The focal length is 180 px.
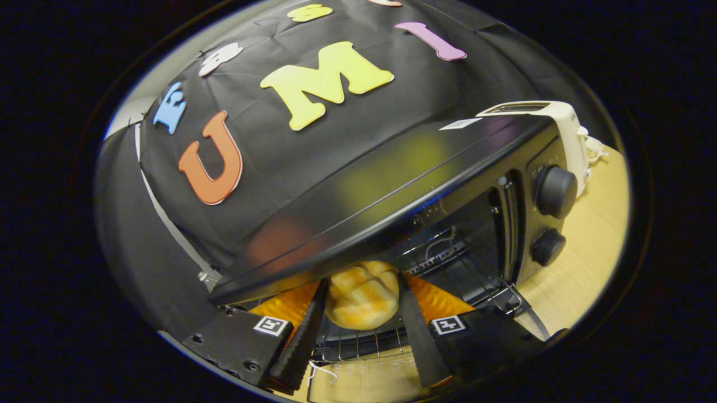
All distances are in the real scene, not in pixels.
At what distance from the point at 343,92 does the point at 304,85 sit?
0.415 feet

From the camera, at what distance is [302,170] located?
0.446m

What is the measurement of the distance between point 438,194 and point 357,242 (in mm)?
39

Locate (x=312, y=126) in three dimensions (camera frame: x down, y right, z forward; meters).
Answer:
(-0.245, -0.131, 0.419)

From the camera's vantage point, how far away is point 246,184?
1.482 feet

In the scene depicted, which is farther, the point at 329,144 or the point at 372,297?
the point at 329,144

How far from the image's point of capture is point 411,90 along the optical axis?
0.388 metres

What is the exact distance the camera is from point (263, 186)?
45.5 centimetres

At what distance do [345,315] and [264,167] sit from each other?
1.553 feet

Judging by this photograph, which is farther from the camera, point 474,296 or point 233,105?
point 233,105

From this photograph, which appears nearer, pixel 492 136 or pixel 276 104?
pixel 492 136

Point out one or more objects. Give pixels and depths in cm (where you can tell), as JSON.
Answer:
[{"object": "toaster oven", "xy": [392, 190]}, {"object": "wire rack", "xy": [358, 341]}, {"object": "bread roll", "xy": [362, 294], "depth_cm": 12.4}, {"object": "white toaster", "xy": [571, 140]}]

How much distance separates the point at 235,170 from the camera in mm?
440

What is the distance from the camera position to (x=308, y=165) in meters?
0.443

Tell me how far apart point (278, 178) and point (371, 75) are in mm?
423

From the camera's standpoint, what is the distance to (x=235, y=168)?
1.438 feet

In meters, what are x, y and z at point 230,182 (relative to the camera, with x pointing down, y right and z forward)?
(-0.094, -0.403, 0.447)

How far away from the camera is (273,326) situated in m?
0.063
